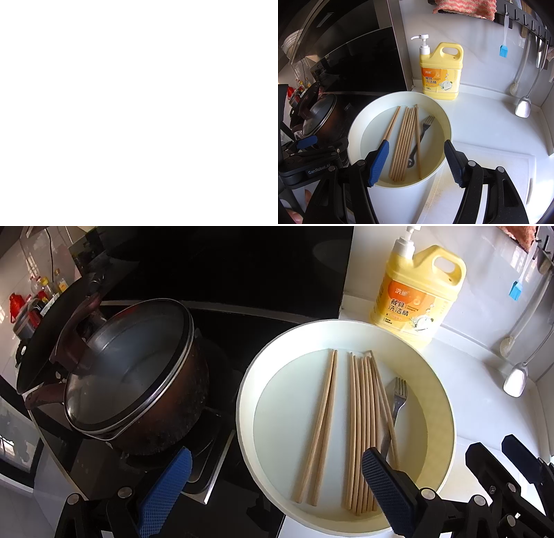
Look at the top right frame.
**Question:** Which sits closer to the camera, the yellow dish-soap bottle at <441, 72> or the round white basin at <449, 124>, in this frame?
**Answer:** The round white basin

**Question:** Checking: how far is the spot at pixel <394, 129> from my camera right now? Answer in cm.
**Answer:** 32.4 cm

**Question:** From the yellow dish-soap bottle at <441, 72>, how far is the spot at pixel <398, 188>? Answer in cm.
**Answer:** 32.8 cm

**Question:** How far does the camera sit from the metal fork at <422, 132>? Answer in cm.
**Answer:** 30.3 cm

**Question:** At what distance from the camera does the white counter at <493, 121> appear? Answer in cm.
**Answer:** 31.5 cm

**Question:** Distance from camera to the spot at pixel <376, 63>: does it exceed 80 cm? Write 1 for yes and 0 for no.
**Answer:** 0

